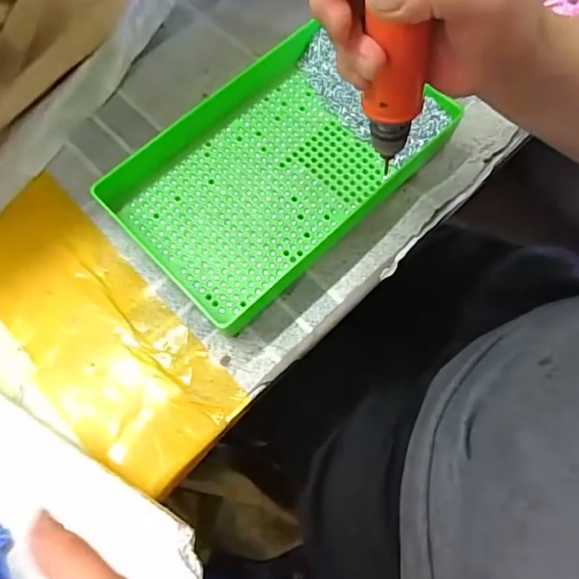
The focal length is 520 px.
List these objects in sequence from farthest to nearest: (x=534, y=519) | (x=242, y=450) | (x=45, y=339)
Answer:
1. (x=242, y=450)
2. (x=45, y=339)
3. (x=534, y=519)

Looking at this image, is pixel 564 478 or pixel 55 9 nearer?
pixel 564 478

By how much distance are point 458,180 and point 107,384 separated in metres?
0.302

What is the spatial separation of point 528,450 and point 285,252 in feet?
0.659

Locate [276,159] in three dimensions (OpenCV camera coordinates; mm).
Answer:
(-10, -102, 403)

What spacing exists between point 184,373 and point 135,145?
0.641 ft

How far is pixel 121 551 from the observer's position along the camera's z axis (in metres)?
0.299

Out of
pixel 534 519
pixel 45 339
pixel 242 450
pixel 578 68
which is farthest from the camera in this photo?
pixel 242 450

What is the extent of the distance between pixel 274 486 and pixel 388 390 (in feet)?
0.635

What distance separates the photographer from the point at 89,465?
12.58 inches

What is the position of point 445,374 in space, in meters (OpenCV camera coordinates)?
(0.133, 0.073, 0.440)

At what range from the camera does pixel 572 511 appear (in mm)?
229

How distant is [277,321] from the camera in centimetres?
36.9

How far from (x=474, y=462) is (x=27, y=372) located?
31.1 centimetres

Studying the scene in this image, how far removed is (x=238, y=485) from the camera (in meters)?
0.571

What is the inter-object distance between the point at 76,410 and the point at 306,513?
208mm

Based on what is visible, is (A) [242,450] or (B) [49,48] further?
(A) [242,450]

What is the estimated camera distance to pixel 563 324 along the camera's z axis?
0.360m

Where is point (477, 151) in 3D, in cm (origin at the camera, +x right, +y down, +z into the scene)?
(15.0, -11.1, 41.2)

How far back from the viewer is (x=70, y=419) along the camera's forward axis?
347mm

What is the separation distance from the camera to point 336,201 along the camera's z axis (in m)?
0.389

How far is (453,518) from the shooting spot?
0.353 meters

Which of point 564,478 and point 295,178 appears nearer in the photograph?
point 564,478
